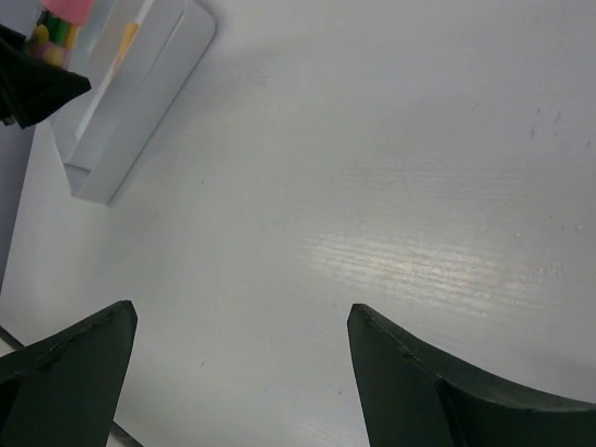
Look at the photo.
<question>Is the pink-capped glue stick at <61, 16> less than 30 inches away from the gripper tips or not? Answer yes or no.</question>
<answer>Yes</answer>
